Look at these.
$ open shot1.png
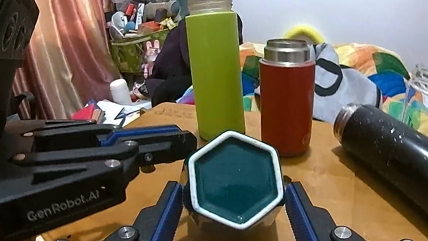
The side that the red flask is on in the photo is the right.
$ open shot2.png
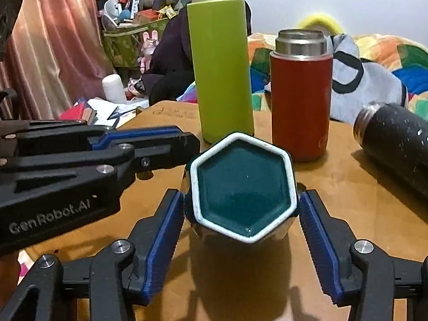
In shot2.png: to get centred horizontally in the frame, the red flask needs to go left.
